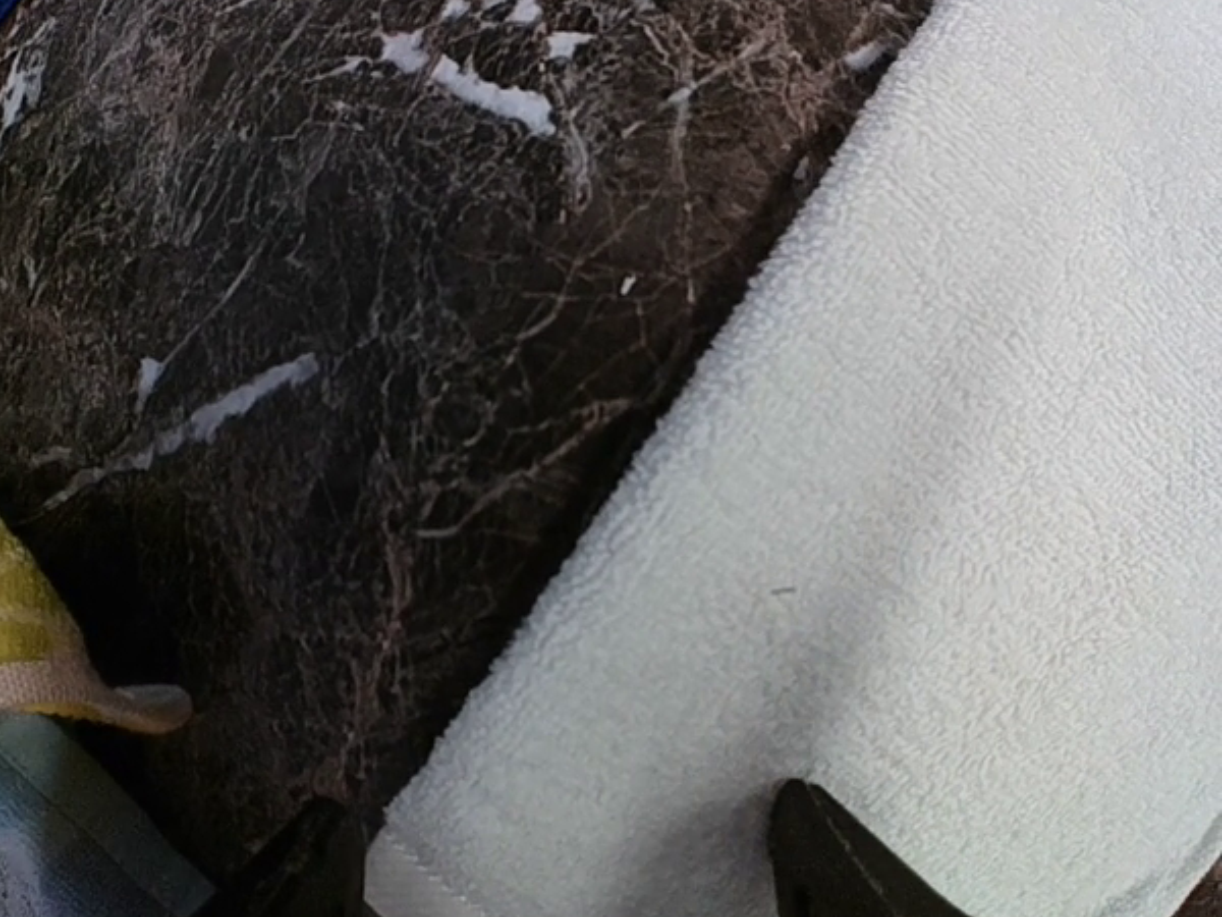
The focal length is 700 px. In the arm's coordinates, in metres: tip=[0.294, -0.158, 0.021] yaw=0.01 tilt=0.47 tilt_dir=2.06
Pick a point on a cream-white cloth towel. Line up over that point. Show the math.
Cream-white cloth towel: at (903, 565)
Where the gripper would land: (575, 819)
Offset right in the image ≈ 0.046 m
Offset up in the image ≈ 0.039 m
Image right, in the arm's axes = (cos(yaw), sin(yaw)) = (cos(0.01), sin(0.01)) = (1.000, 0.010)
Image up, in the arm's axes = (-sin(yaw), cos(yaw)) = (-0.010, 1.000)
Move = offset right × image right + offset up × image up = 0.046 × (1.000, 0.010) + 0.039 × (-0.010, 1.000) = (0.046, 0.039) m
Target = tip + move = (0.294, -0.158) + (0.046, 0.039) = (0.340, -0.119) m
Length of the move = √(0.046² + 0.039²) = 0.060 m
Lined up already (within 0.02 m)? 0.060 ≥ 0.02, so no
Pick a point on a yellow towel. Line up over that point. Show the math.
Yellow towel: at (3, 646)
Where the gripper would land: (575, 819)
Offset right in the image ≈ -0.088 m
Offset up in the image ≈ 0.025 m
Image right, in the arm's axes = (cos(yaw), sin(yaw)) = (cos(0.01), sin(0.01)) = (1.000, 0.010)
Image up, in the arm's axes = (-sin(yaw), cos(yaw)) = (-0.010, 1.000)
Move = offset right × image right + offset up × image up = -0.088 × (1.000, 0.010) + 0.025 × (-0.010, 1.000) = (-0.088, 0.024) m
Target = tip + move = (0.294, -0.158) + (-0.088, 0.024) = (0.206, -0.134) m
Length of the move = √((-0.088)² + 0.024²) = 0.091 m
Lined up already (within 0.02 m)? 0.091 ≥ 0.02, so no
